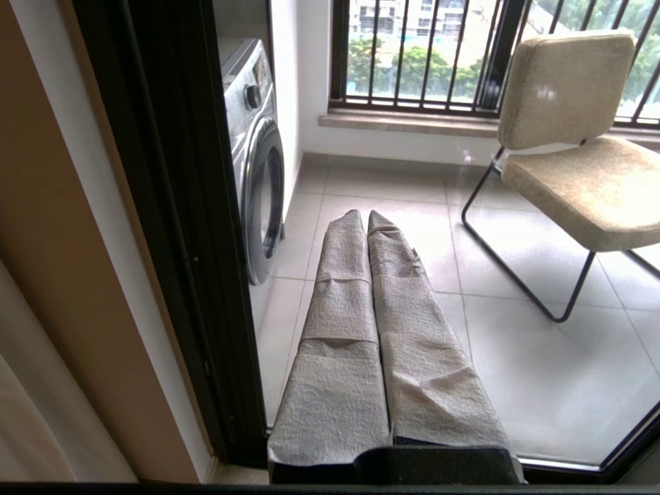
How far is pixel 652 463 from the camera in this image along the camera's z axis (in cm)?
91.8

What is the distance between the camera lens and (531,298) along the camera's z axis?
1.63 meters

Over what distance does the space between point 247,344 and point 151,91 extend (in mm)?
506

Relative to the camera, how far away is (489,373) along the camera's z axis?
1.40 metres

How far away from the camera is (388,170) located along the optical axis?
2.19 metres

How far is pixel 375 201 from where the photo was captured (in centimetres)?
202.4

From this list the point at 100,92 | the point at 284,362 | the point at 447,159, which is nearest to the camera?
the point at 100,92

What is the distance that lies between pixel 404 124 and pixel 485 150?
1.332 feet

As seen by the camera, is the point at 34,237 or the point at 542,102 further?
the point at 542,102

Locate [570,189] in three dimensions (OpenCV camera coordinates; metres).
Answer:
(0.789, -0.189, 1.480)

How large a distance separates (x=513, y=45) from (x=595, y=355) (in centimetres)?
129.8

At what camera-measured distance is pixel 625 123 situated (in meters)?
2.08

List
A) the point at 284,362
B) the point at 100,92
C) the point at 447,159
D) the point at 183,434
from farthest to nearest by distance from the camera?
1. the point at 447,159
2. the point at 284,362
3. the point at 183,434
4. the point at 100,92

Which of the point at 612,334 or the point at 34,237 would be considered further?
the point at 612,334

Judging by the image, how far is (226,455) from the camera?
3.649 ft

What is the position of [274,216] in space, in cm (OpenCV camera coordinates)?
(-17.6, -9.4, 144.3)

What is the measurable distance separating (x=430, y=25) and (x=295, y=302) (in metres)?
1.31

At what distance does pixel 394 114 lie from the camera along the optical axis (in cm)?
214.4

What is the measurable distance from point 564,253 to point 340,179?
101.4cm

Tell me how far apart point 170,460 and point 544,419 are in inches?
40.50

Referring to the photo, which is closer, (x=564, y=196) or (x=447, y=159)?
(x=564, y=196)

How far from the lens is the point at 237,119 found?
3.409ft

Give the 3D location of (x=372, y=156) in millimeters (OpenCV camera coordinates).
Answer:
(207, -439, 2208)
